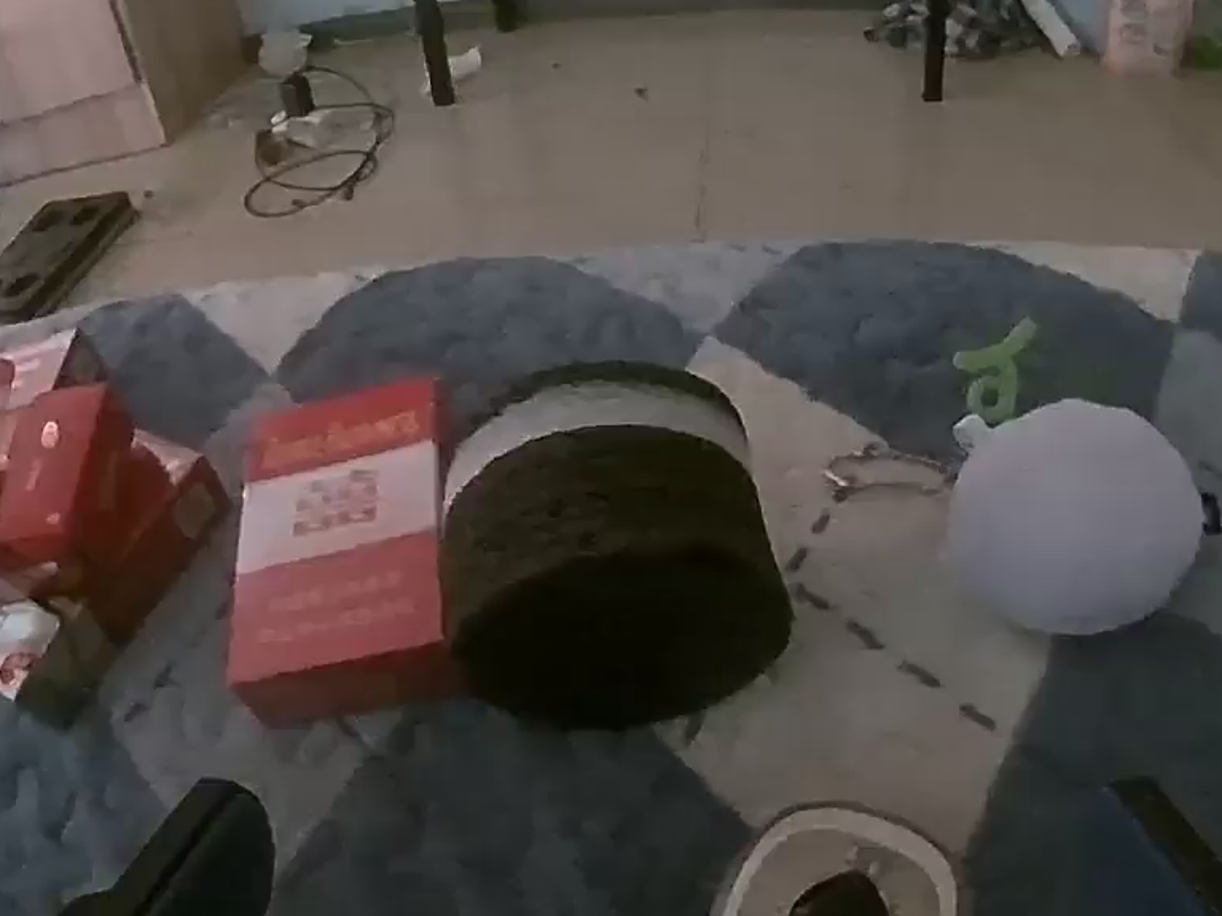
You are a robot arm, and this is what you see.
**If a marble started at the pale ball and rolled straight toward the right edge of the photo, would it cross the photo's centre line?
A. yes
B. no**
B.

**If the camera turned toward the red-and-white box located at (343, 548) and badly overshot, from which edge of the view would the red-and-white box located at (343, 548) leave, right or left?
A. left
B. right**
B.

